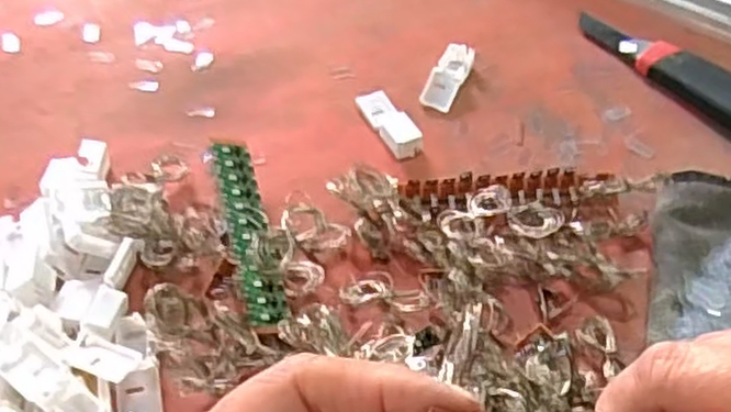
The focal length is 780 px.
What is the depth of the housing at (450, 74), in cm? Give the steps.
Opposite edges: (466, 44), (429, 109)
Physical size ≈ 4.8 cm
Size in pixels = √((466 - 429)² + (109 - 44)²) = 75 px
Distance = focal length × physical size / size in pixels = 780 × 4.8 / 75 = 49.9 cm
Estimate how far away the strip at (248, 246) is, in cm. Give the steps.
Opposite edges: (226, 142), (272, 329)
Physical size ≈ 9.9 cm
Size in pixels = √((272 - 226)² + (329 - 142)²) = 193 px
Distance = focal length × physical size / size in pixels = 780 × 9.9 / 193 = 40.0 cm
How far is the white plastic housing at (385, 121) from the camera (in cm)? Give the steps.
Opposite edges: (368, 93), (416, 156)
Physical size ≈ 4.8 cm
Size in pixels = √((416 - 368)² + (156 - 93)²) = 79 px
Distance = focal length × physical size / size in pixels = 780 × 4.8 / 79 = 47.4 cm
